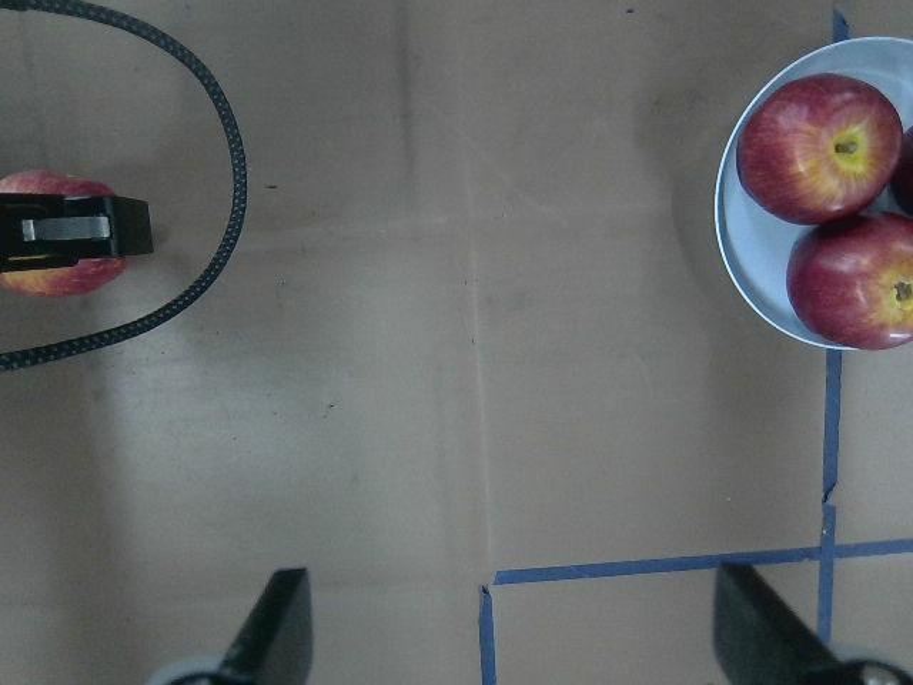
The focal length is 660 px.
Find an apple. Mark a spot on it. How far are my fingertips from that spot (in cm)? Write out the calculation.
Where the fingertips would meet: pixel (508, 583), depth ≈ 16.0 cm
Apple: pixel (819, 149), depth ≈ 33.8 cm
Forward = object depth - fingertip depth = 33.8 - 16.0 = 17.8 cm
Right of the fingertips ≈ 17.3 cm
Down from the fingertips ≈ -15.8 cm
Total distance = √(forward² + right² + down²) = √(17.8² + 17.3² + (-15.8)²) = 29.4 cm
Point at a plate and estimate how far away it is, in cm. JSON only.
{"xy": [756, 241], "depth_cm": 40.8}
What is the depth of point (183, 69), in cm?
39.1
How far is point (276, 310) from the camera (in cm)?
41.6
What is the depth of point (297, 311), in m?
0.42
